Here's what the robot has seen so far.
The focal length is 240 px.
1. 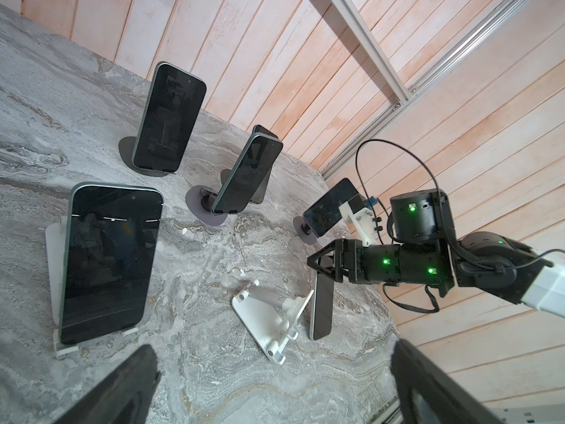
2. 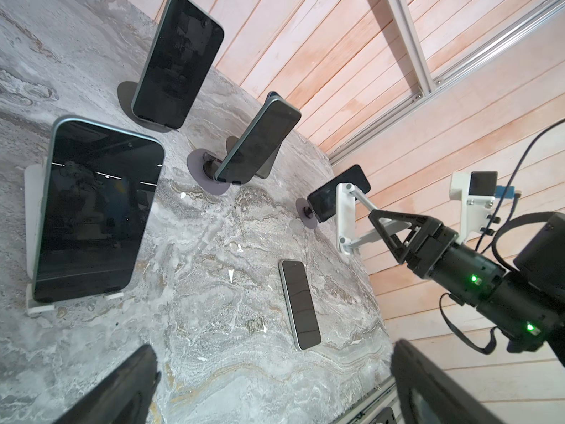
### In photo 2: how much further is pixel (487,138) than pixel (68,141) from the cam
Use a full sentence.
How much farther pixel (487,138) is than pixel (68,141) from the camera: 55.5 centimetres.

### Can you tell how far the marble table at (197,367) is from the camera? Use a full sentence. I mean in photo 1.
The marble table at (197,367) is at a depth of 28.5 centimetres.

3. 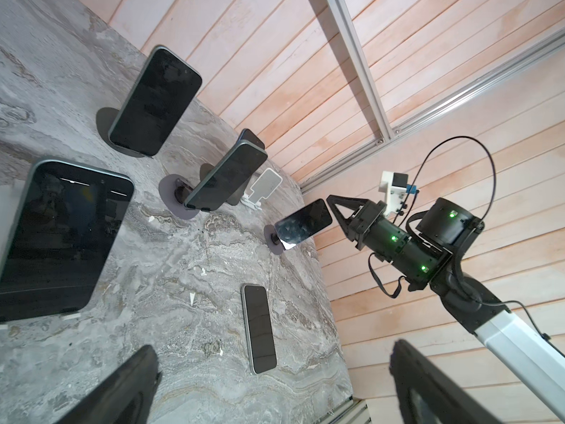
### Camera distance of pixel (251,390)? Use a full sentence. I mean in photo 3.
Pixel (251,390) is at a depth of 39.1 centimetres.

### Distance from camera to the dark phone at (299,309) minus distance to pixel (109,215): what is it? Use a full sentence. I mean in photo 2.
Behind pixel (109,215), at a greater camera distance, sits the dark phone at (299,309), by 24.0 centimetres.

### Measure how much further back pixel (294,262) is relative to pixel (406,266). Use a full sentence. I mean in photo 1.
The depth of pixel (294,262) exceeds that of pixel (406,266) by 18.8 centimetres.

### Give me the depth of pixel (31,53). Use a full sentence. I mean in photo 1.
Pixel (31,53) appears at a camera distance of 37.1 centimetres.

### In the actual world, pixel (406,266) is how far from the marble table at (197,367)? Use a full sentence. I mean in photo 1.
Taking depth into account, pixel (406,266) and the marble table at (197,367) are 30.8 centimetres apart.

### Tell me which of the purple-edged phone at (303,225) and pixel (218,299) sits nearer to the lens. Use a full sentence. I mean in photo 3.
Of the purple-edged phone at (303,225) and pixel (218,299), the lower depth value goes to pixel (218,299).

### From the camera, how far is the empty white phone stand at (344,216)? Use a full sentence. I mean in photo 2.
The distance from the camera to the empty white phone stand at (344,216) is 40.4 centimetres.

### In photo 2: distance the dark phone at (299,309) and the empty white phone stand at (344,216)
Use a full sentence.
The Euclidean distance from the dark phone at (299,309) to the empty white phone stand at (344,216) measures 17.4 centimetres.

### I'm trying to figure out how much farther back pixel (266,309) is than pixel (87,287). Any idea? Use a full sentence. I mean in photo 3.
From the camera, pixel (266,309) is more distant than pixel (87,287) by 26.3 centimetres.

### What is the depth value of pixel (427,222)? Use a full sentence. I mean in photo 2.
As far as I can tell, pixel (427,222) is 29.9 centimetres from the camera.

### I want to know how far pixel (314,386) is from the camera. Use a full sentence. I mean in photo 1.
The camera is separated from pixel (314,386) by 38.8 centimetres.

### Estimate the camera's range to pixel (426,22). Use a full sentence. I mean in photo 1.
The camera sees pixel (426,22) at a depth of 69.3 centimetres.

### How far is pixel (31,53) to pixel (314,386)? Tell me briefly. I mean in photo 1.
Straight-line distance, pixel (31,53) to pixel (314,386): 67.6 centimetres.

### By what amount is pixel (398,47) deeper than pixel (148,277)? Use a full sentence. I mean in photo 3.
Depth-wise, pixel (398,47) exceeds pixel (148,277) by 34.3 centimetres.

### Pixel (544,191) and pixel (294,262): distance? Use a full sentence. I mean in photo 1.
The Euclidean distance from pixel (544,191) to pixel (294,262) measures 64.0 centimetres.

